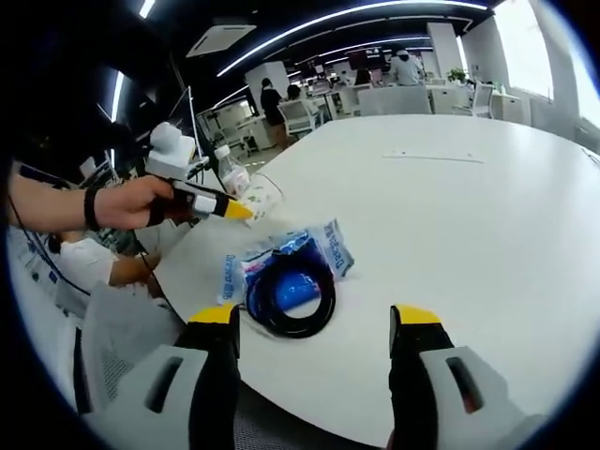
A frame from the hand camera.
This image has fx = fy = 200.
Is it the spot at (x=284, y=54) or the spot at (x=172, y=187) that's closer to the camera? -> The spot at (x=172, y=187) is closest.
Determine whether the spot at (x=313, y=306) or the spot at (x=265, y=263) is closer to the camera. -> The closer one is the spot at (x=313, y=306).
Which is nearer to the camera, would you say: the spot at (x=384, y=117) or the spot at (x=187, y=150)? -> The spot at (x=187, y=150) sits closer.
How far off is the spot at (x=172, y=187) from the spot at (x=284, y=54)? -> Close to 6.002m.
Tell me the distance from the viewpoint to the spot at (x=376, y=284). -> It's 0.226m away.
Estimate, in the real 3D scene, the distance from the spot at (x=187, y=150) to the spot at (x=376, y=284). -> Somewhere around 0.306m.
